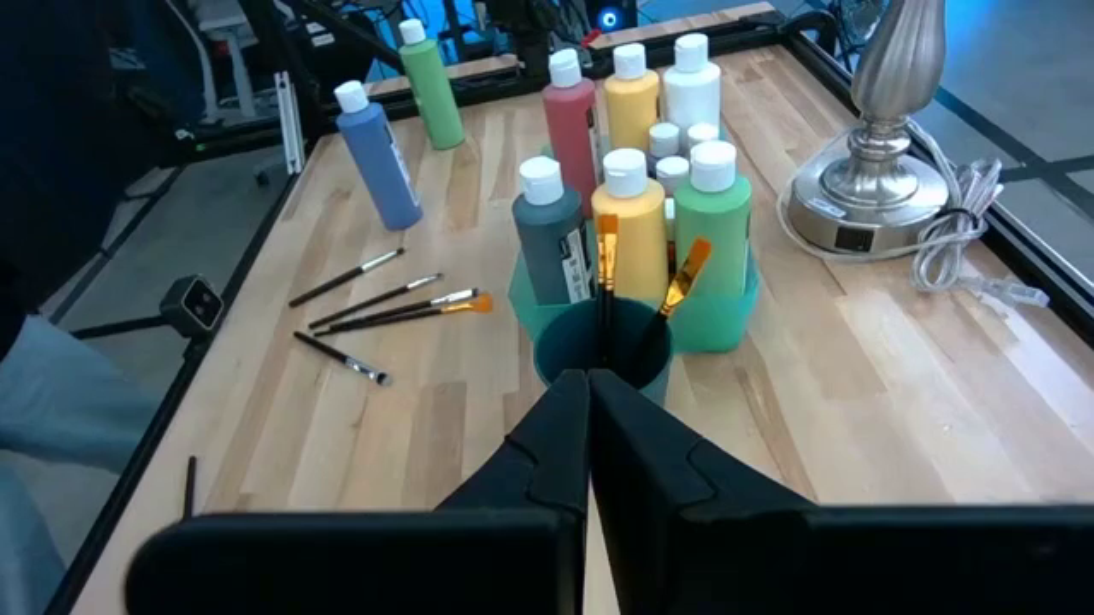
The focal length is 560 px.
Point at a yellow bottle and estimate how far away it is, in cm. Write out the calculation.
Location: (633, 86)
Endpoints: (607, 97), (657, 97)
Apparent size = 657 − 607 = 50 px
Physical size ≈ 4.4 cm
Depth = focal length × physical size ÷ apparent size = 560 × 4.4 ÷ 50 = 49.3 cm
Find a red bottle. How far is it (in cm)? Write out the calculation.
Location: (571, 91)
Endpoints: (550, 136), (598, 130)
Apparent size = √((598 − 550)² + (136 − 130)²) = 48 px
Physical size ≈ 4.5 cm
Depth = focal length × physical size ÷ apparent size = 560 × 4.5 ÷ 48 = 52.5 cm
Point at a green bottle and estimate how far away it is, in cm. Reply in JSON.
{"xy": [715, 193], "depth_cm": 34.9}
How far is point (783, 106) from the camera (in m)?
0.686
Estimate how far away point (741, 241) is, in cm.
36.7
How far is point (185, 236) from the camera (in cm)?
251.9
